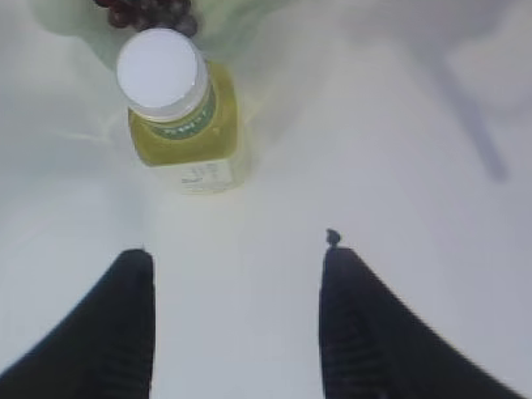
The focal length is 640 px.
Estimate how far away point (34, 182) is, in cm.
49.2
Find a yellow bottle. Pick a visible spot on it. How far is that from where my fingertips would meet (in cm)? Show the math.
Where the fingertips would meet: pixel (236, 296), depth ≈ 12.0 cm
Yellow bottle: pixel (187, 135), depth ≈ 33.0 cm
Ahead = object depth − fingertip depth = 33.0 − 12.0 = 21.0 cm
Right of the fingertips ≈ -2.1 cm
Down from the fingertips ≈ -2.7 cm
Straight-line distance = √(ahead² + right² + down²) = √(21.0² + (-2.1)² + (-2.7)²) = 21.3 cm
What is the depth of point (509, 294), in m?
0.441
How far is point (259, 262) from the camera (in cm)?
46.2
